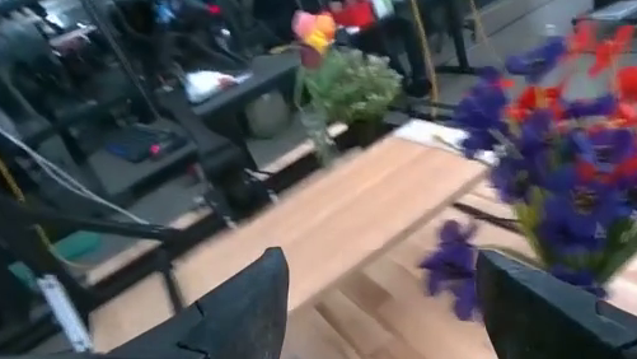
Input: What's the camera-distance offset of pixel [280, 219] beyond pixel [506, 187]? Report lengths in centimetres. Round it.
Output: 30 cm
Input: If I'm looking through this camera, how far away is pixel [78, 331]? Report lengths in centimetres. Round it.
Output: 62 cm
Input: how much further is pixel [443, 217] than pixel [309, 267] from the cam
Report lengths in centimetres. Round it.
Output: 23 cm
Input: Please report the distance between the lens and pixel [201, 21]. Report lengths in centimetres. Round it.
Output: 137 cm
